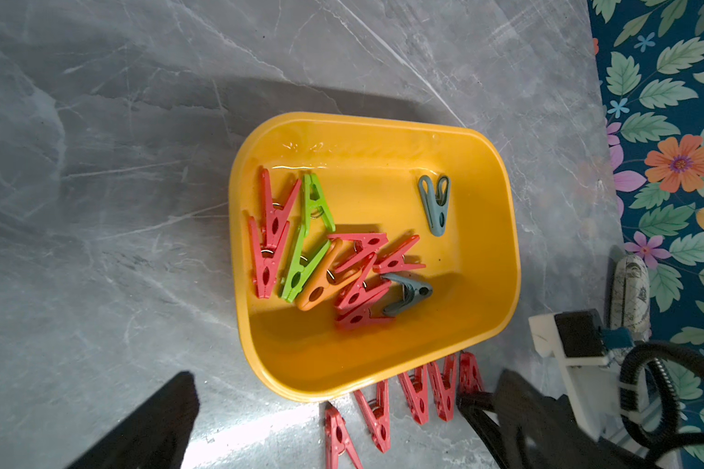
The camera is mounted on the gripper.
After a quarter turn clockwise, is the grey-blue clothespin @ (436,201) above or below the green clothespin @ (298,272)?
Answer: below
If a detector's box slid from the green clothespin @ (298,272) onto the grey-blue clothespin @ (436,201) by mistake, did it slide left or right?
Answer: right
